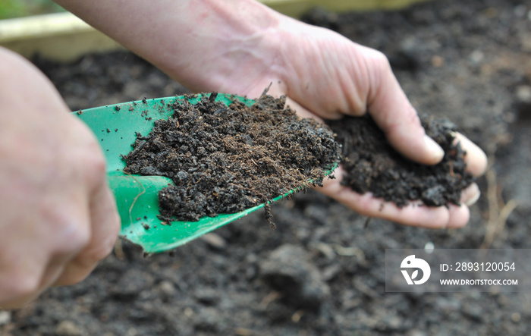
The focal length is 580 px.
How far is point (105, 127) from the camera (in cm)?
33.6
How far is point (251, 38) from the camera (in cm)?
42.7
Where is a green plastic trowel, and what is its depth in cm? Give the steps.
Pixel: (148, 186)
Endpoints: (120, 105), (177, 246)
Size in the image = √((177 − 120)² + (246 − 105)²) = 152 px
Real size ≈ 8.5 cm
Depth = focal length × real size ÷ size in the image = 580 × 8.5 ÷ 152 = 32.4 cm
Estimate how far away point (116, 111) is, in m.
0.341
